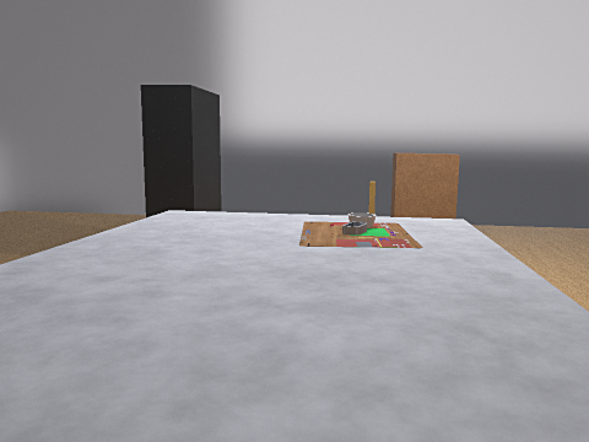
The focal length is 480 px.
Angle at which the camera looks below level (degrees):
9°
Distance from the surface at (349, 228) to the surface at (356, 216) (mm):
88 mm
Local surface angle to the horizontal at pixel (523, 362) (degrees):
0°
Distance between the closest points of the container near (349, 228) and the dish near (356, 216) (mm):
17 mm
